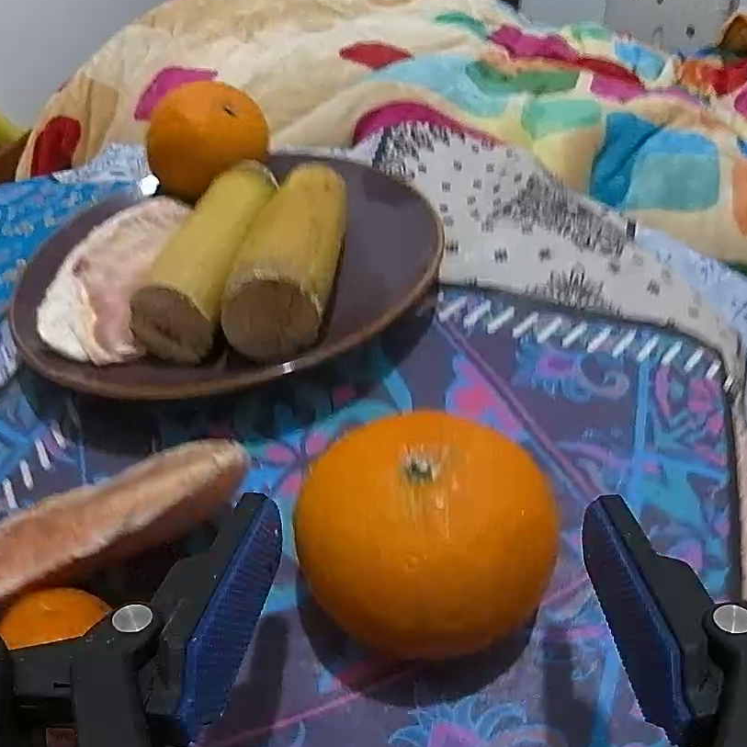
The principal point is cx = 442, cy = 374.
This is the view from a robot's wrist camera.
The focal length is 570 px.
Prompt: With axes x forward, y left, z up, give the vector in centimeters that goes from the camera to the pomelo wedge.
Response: 19.0, 13.6, 2.6

